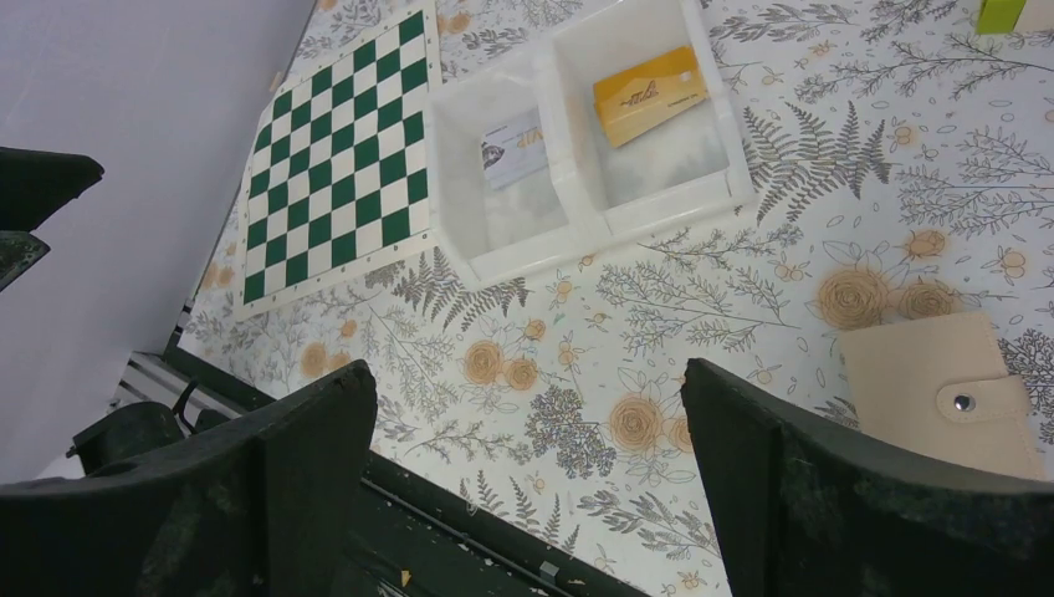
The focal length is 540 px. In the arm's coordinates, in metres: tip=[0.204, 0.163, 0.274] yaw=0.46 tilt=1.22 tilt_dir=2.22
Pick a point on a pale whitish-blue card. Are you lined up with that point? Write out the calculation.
Pale whitish-blue card: pixel (516, 148)
Going straight down, the gripper lands at: (709, 430)
Offset right in the picture: about -0.149 m
Offset up in the picture: about 0.265 m
Picture right, in the arm's axes = (cos(yaw), sin(yaw)) = (cos(0.46), sin(0.46)) = (0.896, 0.444)
Picture up, in the arm's axes = (-sin(yaw), cos(yaw)) = (-0.444, 0.896)
Move = offset right * picture right + offset up * picture up = -0.149 * (0.896, 0.444) + 0.265 * (-0.444, 0.896) = (-0.251, 0.171) m
Goal = tip + move = (0.204, 0.163) + (-0.251, 0.171) = (-0.047, 0.334) m
Length of the move = sqrt((-0.251)^2 + 0.171^2) = 0.304 m
Lined up (within 0.02 m)? 0.304 >= 0.02, so no
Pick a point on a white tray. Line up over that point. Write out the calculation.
White tray: pixel (597, 231)
Going straight down, the gripper lands at: (709, 430)
Offset right in the picture: about -0.063 m
Offset up in the picture: about 0.148 m
Picture right, in the arm's axes = (cos(yaw), sin(yaw)) = (cos(0.46), sin(0.46)) = (0.896, 0.444)
Picture up, in the arm's axes = (-sin(yaw), cos(yaw)) = (-0.444, 0.896)
Move = offset right * picture right + offset up * picture up = -0.063 * (0.896, 0.444) + 0.148 * (-0.444, 0.896) = (-0.122, 0.105) m
Goal = tip + move = (0.204, 0.163) + (-0.122, 0.105) = (0.082, 0.268) m
Length of the move = sqrt((-0.122)^2 + 0.105^2) = 0.161 m
Already lined up (within 0.02 m)? 0.161 >= 0.02, so no
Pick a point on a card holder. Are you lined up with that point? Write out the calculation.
Card holder: pixel (935, 387)
Going straight down, the gripper lands at: (709, 430)
Offset right in the picture: about 0.134 m
Offset up in the picture: about 0.018 m
Picture right, in the arm's axes = (cos(yaw), sin(yaw)) = (cos(0.46), sin(0.46)) = (0.896, 0.444)
Picture up, in the arm's axes = (-sin(yaw), cos(yaw)) = (-0.444, 0.896)
Move = offset right * picture right + offset up * picture up = 0.134 * (0.896, 0.444) + 0.018 * (-0.444, 0.896) = (0.112, 0.076) m
Goal = tip + move = (0.204, 0.163) + (0.112, 0.076) = (0.316, 0.239) m
Length of the move = sqrt(0.112^2 + 0.076^2) = 0.135 m
Lined up (within 0.02 m)? 0.135 >= 0.02, so no
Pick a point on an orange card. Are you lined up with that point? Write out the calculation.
Orange card: pixel (646, 95)
Going straight down, the gripper lands at: (709, 430)
Offset right in the picture: about -0.022 m
Offset up in the picture: about 0.279 m
Picture right, in the arm's axes = (cos(yaw), sin(yaw)) = (cos(0.46), sin(0.46)) = (0.896, 0.444)
Picture up, in the arm's axes = (-sin(yaw), cos(yaw)) = (-0.444, 0.896)
Move = offset right * picture right + offset up * picture up = -0.022 * (0.896, 0.444) + 0.279 * (-0.444, 0.896) = (-0.144, 0.240) m
Goal = tip + move = (0.204, 0.163) + (-0.144, 0.240) = (0.060, 0.403) m
Length of the move = sqrt((-0.144)^2 + 0.240^2) = 0.280 m
Lined up (within 0.02 m)? 0.280 >= 0.02, so no
